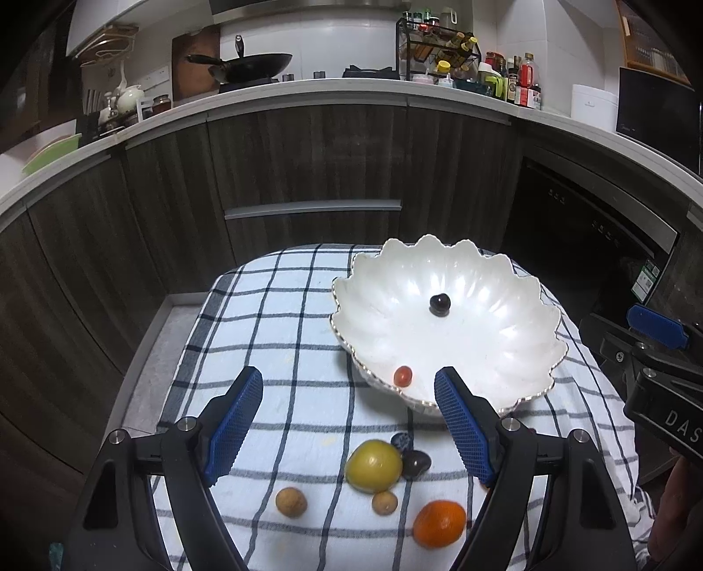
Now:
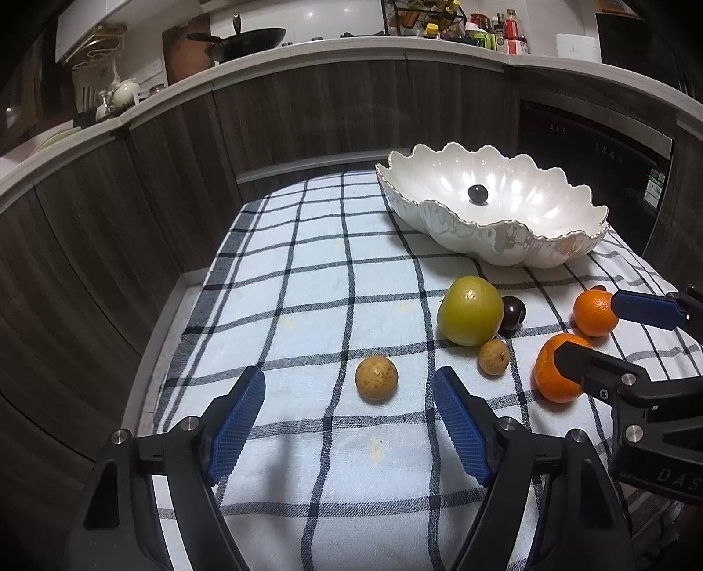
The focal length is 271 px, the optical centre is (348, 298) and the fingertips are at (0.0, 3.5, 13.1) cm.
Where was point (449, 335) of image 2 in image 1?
[351, 482]
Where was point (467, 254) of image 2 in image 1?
[401, 399]
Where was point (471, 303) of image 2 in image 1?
[372, 466]
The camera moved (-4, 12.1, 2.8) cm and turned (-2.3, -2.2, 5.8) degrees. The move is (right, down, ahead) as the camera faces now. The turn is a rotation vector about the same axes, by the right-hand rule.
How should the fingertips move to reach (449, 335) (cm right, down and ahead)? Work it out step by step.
In image 1: (351, 482)
Lens distortion: too large to triangulate
Depth ≈ 16.5 cm
Right of the camera ≈ 6.5 cm
Down from the camera ≈ 2.4 cm
Offset = (right, down, depth) - fingertips = (6.5, 2.4, 16.5) - (0.0, 3.5, 13.1) = (6.5, -1.1, 3.4) cm
Between the fingers? no
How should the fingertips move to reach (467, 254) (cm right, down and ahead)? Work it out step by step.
In image 1: (401, 399)
Lens distortion: small
Without the rotation = (401, 399) rotated by (2.3, 2.2, -5.8) degrees = (420, 381)
Shift in y = 381 - 254 = 127 px
Pixels from centre = 381 - 298 = 83 px
Depth = (focal length * move down - pixels from centre * move ahead) / shift = (271 * 12.1 - 83 * 2.8) / 127 = (3279.1 - 232.4) / 127 = 3046.7 / 127 = 24.0 cm
Right of the camera ≈ 11.4 cm
Down from the camera ≈ -4.2 cm
Offset = (right, down, depth) - fingertips = (11.4, -4.2, 24.0) - (0.0, 3.5, 13.1) = (11.4, -7.7, 10.9) cm
Between the fingers? no
